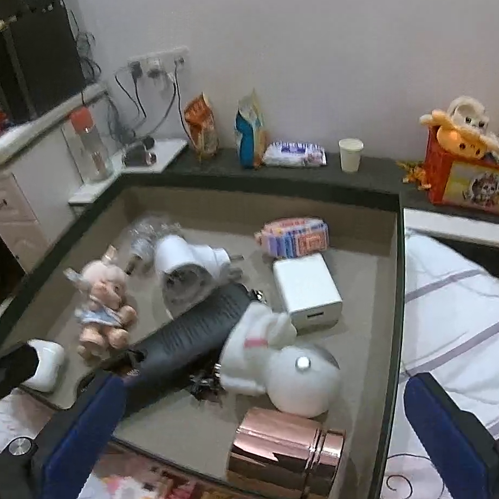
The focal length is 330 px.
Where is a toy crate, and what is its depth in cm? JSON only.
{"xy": [462, 182], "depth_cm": 76.8}
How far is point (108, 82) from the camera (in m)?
1.01
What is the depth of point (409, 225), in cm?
78.8
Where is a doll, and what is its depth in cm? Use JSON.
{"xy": [104, 314], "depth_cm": 23.2}
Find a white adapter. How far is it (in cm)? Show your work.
Location: (309, 292)
Edges: (298, 258), (320, 326)
Size in the image = √((320 - 298)² + (326 - 258)²) = 71 px
Real size ≈ 5.5 cm
Distance = focal length · real size / size in the image = 330 · 5.5 / 71 = 25.6 cm
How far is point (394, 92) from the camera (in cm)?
85.7
